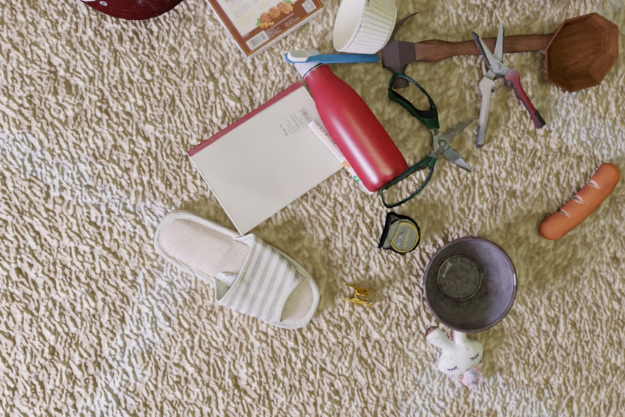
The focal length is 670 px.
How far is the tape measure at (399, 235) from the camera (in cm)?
105.0
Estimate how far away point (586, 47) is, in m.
1.054
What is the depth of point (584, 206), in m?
1.059
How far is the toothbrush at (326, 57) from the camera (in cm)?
101.6
